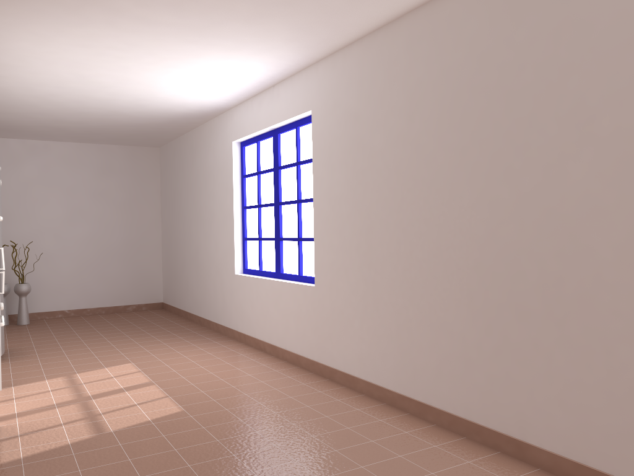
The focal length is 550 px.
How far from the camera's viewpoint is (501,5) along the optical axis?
2.79 meters

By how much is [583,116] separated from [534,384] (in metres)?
1.27

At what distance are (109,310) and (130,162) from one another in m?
2.22

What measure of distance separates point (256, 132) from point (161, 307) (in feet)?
13.7

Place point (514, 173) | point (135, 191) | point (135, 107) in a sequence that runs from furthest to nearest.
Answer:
point (135, 191) → point (135, 107) → point (514, 173)

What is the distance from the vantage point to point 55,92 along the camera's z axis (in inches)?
201

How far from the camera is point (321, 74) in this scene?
4308 millimetres

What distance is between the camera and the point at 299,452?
2885mm

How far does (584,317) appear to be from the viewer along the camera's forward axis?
7.96 ft

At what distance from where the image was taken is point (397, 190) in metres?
3.53

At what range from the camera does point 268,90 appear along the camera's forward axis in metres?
5.14

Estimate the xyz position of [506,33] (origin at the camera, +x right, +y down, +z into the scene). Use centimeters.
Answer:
(95, -103, 276)

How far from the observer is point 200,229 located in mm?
6922

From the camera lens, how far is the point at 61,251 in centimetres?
781

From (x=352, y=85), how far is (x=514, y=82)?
1.45m

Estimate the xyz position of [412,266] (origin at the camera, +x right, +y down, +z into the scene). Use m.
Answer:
(0.60, 0.18, 3.42)

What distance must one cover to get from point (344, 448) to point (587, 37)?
2305 mm

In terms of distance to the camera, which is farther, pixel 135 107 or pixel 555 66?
pixel 135 107

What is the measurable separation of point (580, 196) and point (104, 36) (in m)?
3.12

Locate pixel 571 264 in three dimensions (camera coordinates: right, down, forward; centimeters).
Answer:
(115, 12, 248)

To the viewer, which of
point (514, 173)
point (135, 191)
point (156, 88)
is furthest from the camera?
point (135, 191)

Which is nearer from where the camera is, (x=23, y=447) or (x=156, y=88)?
(x=23, y=447)
